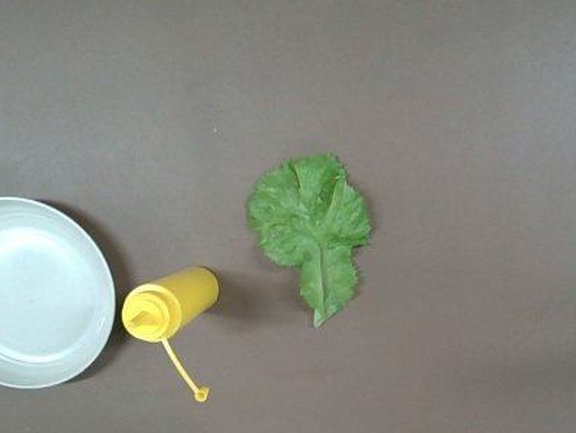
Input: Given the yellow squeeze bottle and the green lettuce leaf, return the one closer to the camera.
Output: the yellow squeeze bottle
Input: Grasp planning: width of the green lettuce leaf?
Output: 0.110 metres
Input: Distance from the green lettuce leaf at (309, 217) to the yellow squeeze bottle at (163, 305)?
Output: 0.181 metres
